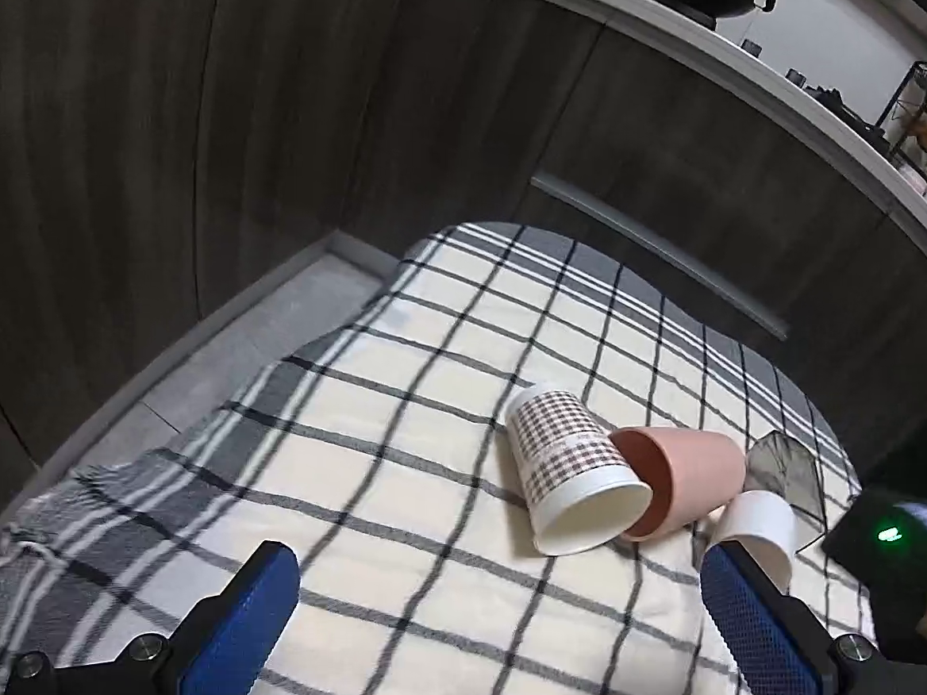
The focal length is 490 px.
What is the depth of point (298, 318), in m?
0.99
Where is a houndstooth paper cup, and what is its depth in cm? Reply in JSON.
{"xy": [582, 493], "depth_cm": 25.2}
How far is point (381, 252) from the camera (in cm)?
109.0
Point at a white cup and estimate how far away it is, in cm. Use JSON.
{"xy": [759, 521], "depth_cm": 29.7}
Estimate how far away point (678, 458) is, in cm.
28.5
